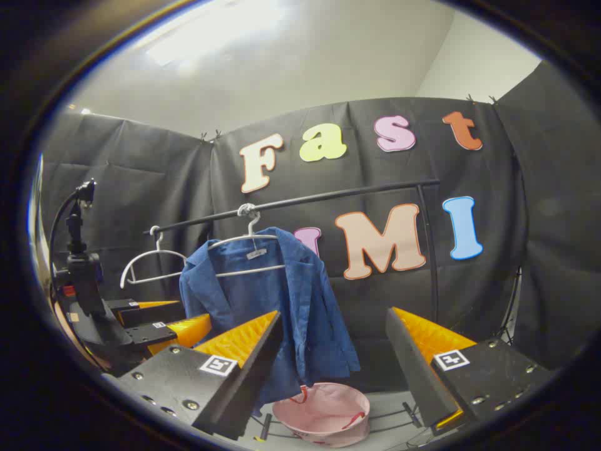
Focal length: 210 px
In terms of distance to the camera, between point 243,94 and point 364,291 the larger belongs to point 243,94.
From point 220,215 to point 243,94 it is 1206 mm.
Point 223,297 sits 402 mm from the camera.
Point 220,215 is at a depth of 533 mm.
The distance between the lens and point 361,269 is 769 mm.
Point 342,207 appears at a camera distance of 832 mm.
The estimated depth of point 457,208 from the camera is 658 mm.
